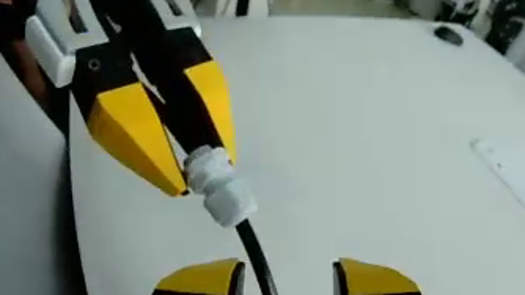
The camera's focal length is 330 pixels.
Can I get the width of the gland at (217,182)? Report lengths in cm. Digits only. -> 1.6
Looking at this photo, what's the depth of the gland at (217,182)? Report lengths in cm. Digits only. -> 11.8
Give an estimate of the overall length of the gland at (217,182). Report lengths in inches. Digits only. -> 1.3
